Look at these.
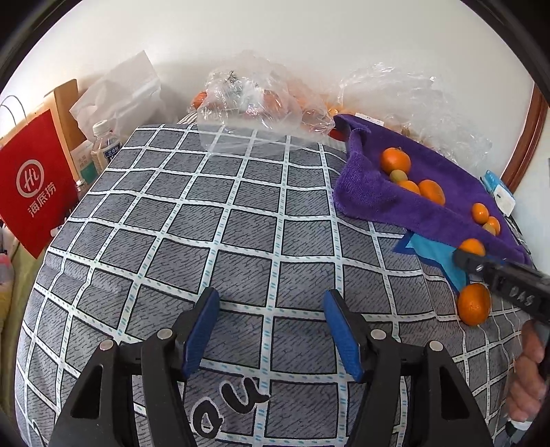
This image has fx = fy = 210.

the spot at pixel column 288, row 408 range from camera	80 mm.
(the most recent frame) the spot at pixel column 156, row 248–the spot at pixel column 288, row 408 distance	126 mm.
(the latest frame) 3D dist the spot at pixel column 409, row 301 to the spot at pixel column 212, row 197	176 mm.
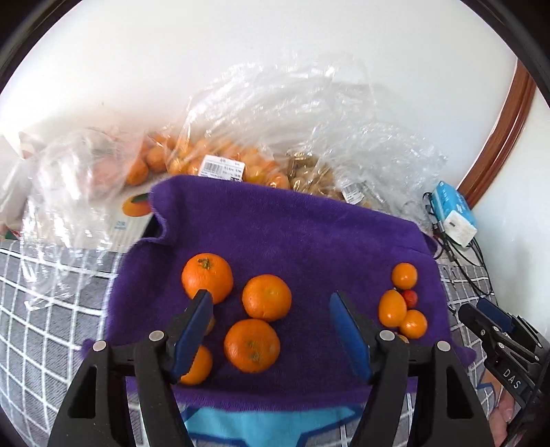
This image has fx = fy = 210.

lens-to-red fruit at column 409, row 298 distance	193 mm.
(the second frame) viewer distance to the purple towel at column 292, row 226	239 mm.
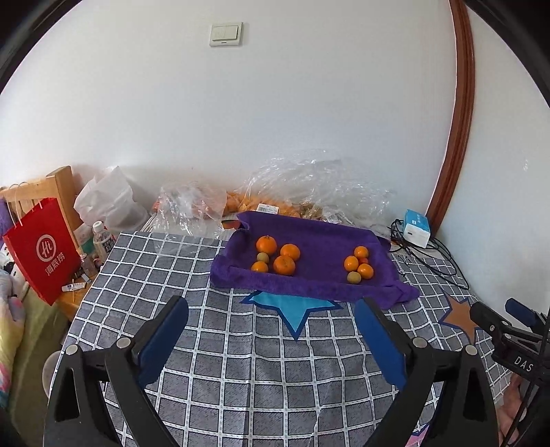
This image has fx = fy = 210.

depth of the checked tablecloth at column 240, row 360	252 mm.
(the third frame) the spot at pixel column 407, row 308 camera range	347 mm.
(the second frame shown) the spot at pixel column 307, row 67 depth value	165 mm.
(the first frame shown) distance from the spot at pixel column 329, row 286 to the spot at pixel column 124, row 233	151 mm.
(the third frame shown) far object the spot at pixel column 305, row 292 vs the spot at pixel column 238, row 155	The spot at pixel column 238, row 155.
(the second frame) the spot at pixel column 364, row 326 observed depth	77 mm.
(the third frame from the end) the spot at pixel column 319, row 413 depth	78 mm.
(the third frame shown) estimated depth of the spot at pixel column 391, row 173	592 mm.
